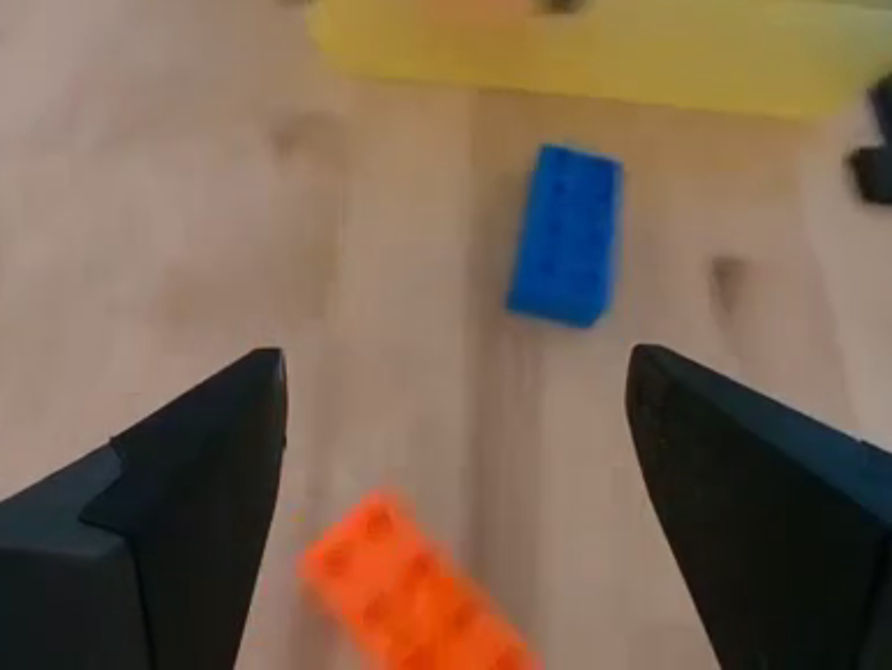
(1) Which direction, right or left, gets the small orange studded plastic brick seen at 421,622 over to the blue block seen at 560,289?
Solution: Right
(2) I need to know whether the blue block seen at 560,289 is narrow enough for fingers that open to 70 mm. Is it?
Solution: Yes
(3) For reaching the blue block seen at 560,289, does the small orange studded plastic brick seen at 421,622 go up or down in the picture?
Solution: Up
